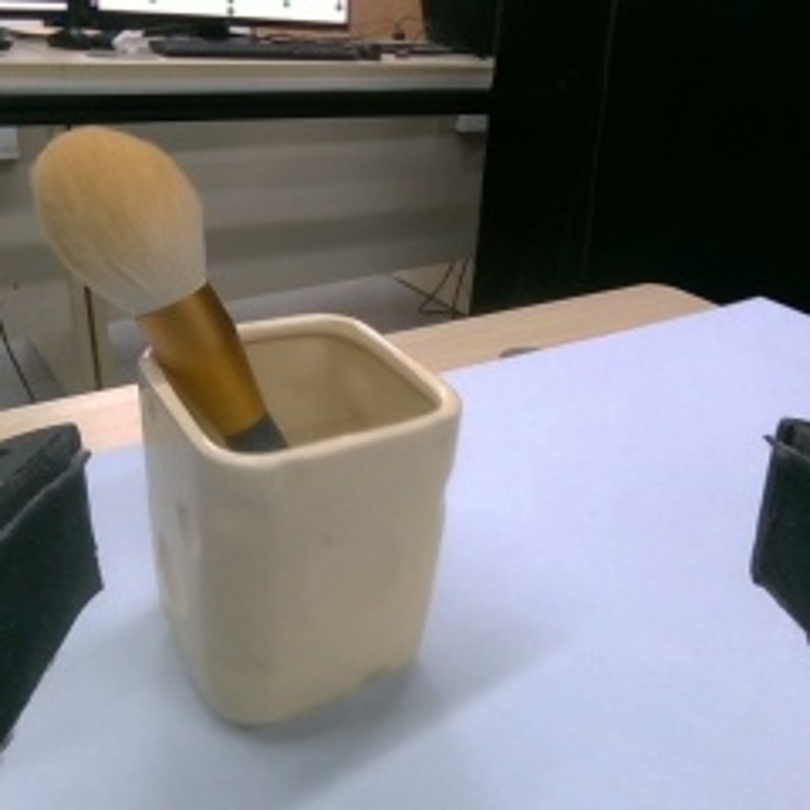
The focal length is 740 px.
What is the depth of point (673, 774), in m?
0.235
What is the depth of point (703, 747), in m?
0.244
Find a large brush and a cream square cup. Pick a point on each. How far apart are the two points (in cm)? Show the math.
Large brush: at (119, 207), depth ≈ 19.0 cm
Cream square cup: at (298, 528), depth ≈ 19.6 cm
Gap in the image plane ≈ 9.6 cm
Depth gap = 19.6 - 19.0 = 0.6 cm
Straight-line distance = √(gap in the image plane² + depth gap²) = √(9.6² + 0.6²) = 9.6 cm
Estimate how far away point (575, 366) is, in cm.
49.3
